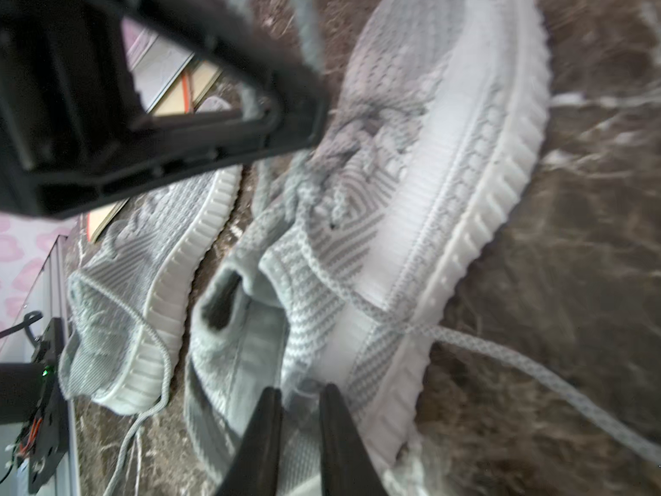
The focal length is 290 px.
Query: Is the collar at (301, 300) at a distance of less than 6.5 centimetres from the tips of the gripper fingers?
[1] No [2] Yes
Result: 2
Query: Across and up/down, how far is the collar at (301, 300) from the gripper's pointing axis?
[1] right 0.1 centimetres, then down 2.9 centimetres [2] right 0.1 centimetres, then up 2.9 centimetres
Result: 2
